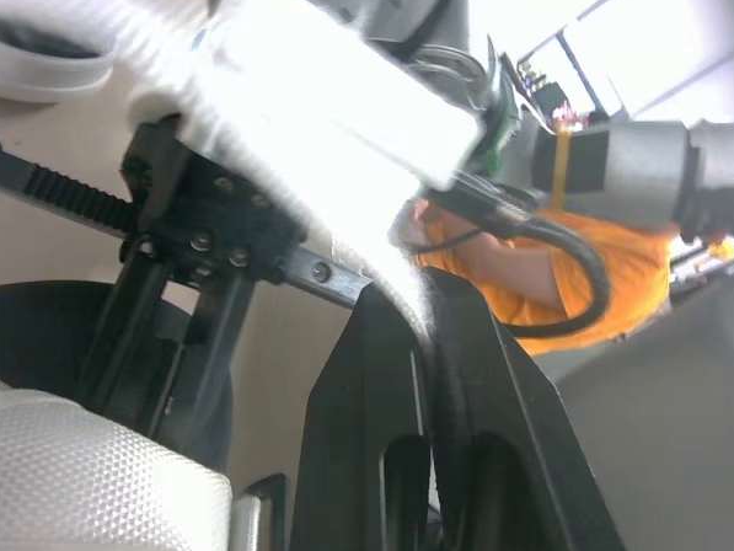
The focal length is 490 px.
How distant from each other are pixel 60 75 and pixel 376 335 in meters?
0.184

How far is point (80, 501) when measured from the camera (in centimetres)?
8.9

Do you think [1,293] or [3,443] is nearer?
[3,443]

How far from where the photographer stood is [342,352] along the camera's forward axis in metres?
0.067

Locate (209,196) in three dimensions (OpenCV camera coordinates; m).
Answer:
(-0.040, -0.020, 0.123)

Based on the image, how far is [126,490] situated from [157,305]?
0.154 feet

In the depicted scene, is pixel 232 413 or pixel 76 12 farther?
pixel 232 413

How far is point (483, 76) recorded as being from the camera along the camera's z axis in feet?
0.603

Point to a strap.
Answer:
[400,274]

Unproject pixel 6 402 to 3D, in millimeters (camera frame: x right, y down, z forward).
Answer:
(-69, 25, 93)

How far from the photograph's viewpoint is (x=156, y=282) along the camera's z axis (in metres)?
0.125

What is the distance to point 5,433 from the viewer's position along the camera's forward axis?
8.8cm

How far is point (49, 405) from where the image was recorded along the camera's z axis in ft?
0.319

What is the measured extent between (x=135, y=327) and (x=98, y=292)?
0.038 metres

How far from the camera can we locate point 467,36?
0.541 ft

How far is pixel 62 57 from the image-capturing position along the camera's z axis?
0.180 m

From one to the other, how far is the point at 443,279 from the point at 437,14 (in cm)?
12.0

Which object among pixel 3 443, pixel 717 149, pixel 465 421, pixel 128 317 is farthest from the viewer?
pixel 717 149
